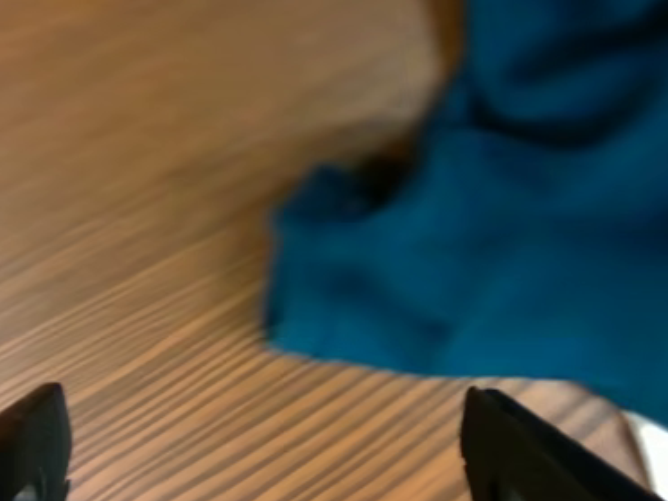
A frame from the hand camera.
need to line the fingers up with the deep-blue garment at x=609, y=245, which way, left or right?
Right, I think.
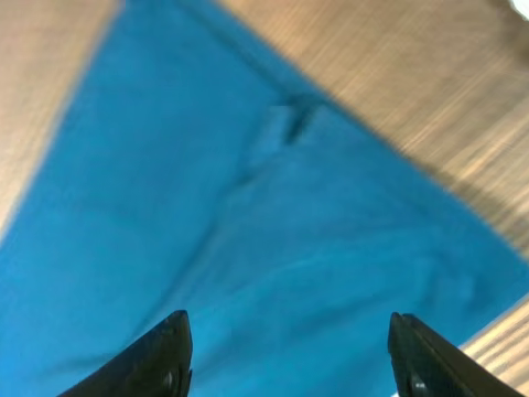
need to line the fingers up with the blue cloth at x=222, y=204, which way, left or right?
Left, I think.
